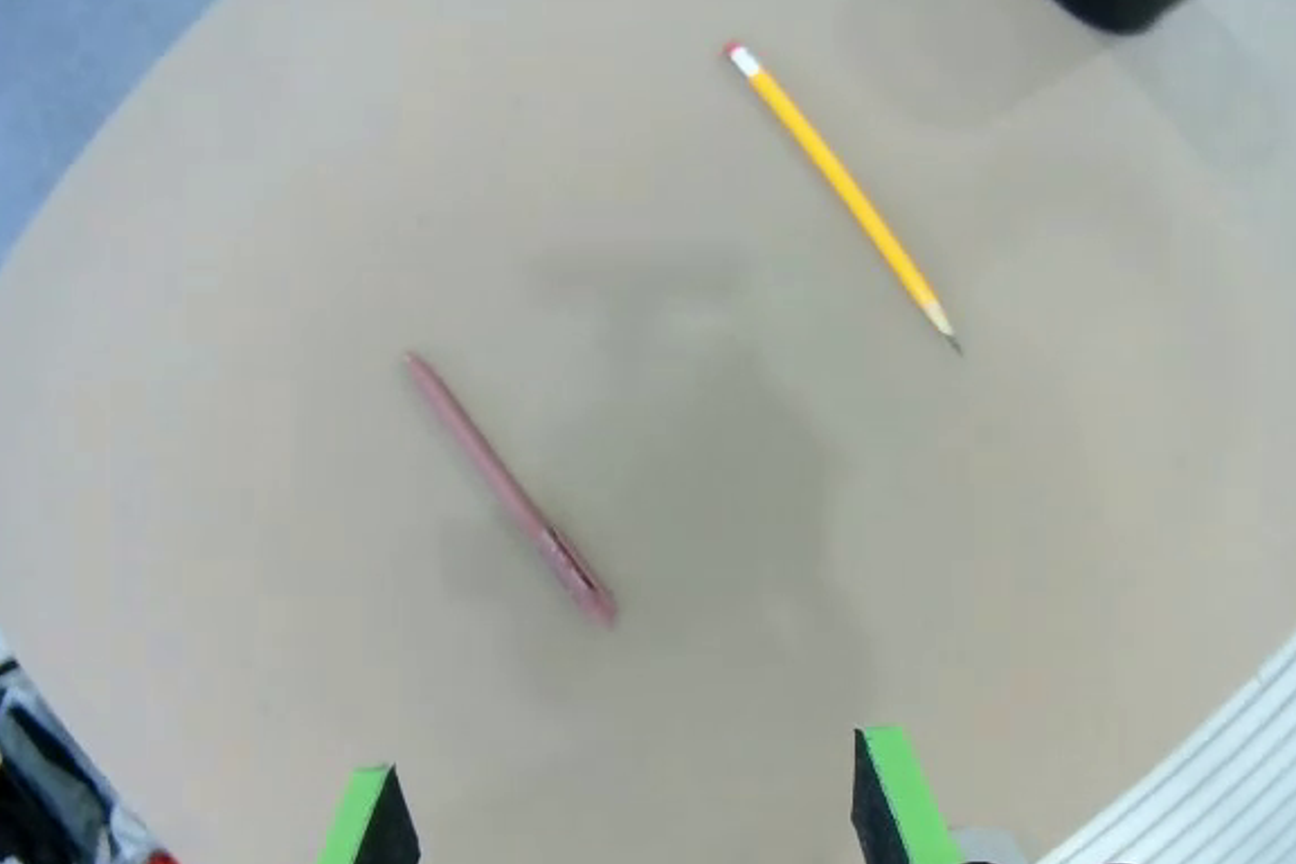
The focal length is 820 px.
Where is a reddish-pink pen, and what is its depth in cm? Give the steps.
Location: (572, 570)
Edge pixels: (407, 355), (612, 623)
Apparent size = sqrt((612 - 407)**2 + (623 - 355)**2) = 337 px
Physical size ~ 14.5 cm
Distance = focal length * physical size / apparent size = 820 * 14.5 / 337 = 35.3 cm
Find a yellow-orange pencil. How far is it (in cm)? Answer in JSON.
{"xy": [741, 57], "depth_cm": 29.7}
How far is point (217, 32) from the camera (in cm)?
30.9
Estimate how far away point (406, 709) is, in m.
0.372
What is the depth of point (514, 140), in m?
0.315
